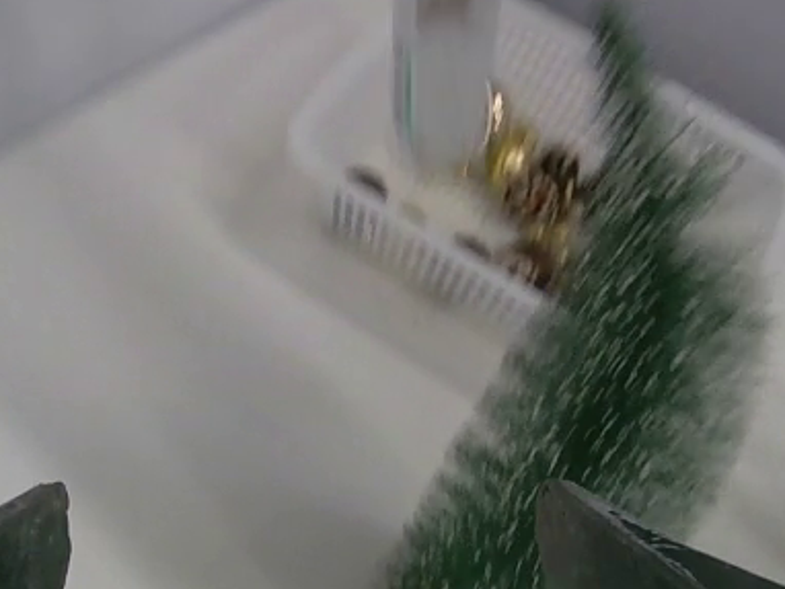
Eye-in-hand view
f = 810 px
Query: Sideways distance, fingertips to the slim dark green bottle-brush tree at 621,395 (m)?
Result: 0.118 m right.
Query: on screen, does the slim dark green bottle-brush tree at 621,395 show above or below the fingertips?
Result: Above.
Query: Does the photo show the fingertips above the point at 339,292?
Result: No.
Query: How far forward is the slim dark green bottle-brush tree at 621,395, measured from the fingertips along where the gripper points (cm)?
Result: 11.1 cm.
